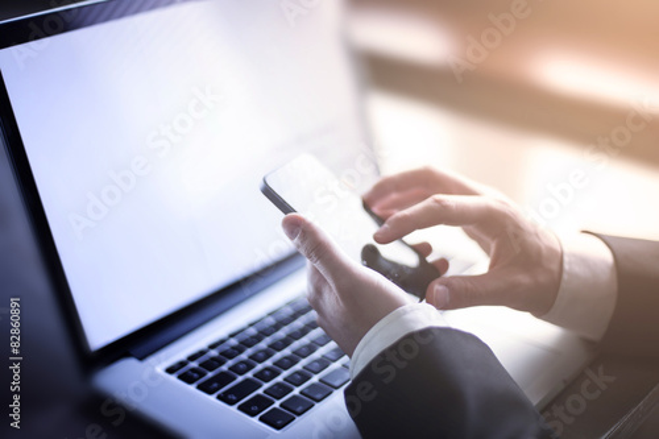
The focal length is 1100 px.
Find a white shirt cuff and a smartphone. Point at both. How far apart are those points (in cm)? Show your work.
White shirt cuff: at (585, 288), depth ≈ 69.5 cm
Smartphone: at (345, 220), depth ≈ 71.4 cm
Difference in the image plane ≈ 15.8 cm
Depth difference = 71.4 − 69.5 = 1.9 cm
Straight-line distance = √(difference in the image plane² + depth difference²) = √(15.8² + 1.9²) = 15.9 cm
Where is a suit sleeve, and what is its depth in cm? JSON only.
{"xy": [440, 390], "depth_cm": 58.6}
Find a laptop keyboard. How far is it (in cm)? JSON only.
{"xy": [269, 367], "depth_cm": 66.8}
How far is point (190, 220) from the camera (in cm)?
71.6
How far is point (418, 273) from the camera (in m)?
0.71
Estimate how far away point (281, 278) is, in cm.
76.1
